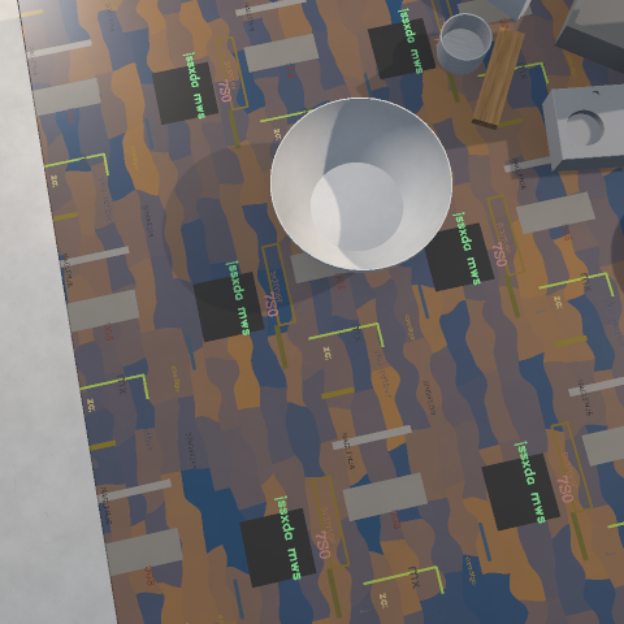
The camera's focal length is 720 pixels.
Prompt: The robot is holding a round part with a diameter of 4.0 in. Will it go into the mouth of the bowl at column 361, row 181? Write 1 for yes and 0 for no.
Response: 1

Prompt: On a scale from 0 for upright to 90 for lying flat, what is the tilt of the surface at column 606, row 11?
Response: around 90 deg

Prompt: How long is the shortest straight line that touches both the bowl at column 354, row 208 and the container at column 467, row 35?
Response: around 3.7 in

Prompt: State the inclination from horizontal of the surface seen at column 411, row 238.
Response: around 54 deg

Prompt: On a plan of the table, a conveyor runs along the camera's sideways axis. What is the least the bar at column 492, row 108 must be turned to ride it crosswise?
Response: around 18 deg

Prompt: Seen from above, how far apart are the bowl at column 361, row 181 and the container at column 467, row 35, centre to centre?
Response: around 7.8 in

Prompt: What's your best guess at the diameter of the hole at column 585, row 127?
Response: around 1.4 in

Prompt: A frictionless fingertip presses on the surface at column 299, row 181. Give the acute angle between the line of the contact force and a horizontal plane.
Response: around 40 deg

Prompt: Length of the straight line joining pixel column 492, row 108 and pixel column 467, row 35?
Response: around 3.3 in

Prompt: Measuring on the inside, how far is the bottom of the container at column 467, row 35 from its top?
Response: around 0.9 in

